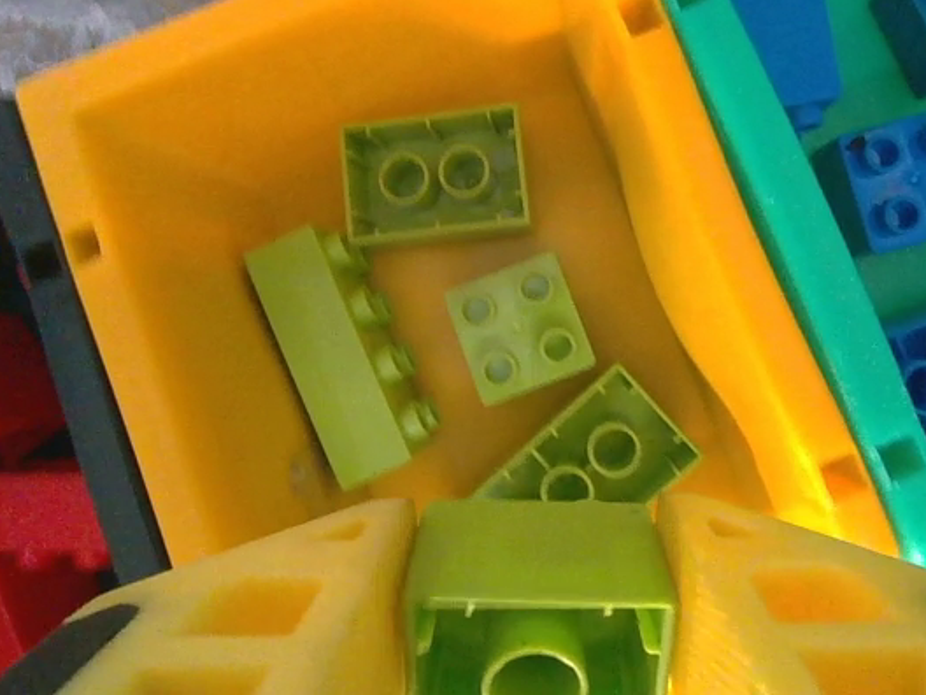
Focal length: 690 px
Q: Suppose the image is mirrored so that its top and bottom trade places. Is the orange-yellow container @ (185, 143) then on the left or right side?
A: Left.
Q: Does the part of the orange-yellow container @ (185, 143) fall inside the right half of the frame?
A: No.
